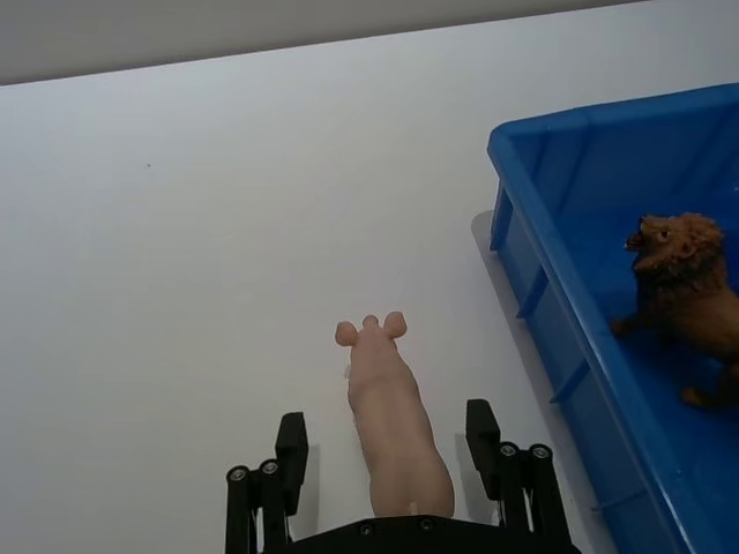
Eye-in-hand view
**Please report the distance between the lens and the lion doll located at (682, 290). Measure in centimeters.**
I'd say 17.7 cm.

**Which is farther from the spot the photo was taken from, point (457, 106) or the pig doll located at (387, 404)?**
Point (457, 106) is further.

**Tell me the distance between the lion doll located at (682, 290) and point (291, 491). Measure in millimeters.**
Straight line: 164 mm.

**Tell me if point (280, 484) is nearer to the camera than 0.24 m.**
Yes

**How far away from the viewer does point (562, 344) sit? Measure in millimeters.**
That's 190 mm.

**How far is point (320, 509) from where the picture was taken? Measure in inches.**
It's about 7.5 in away.

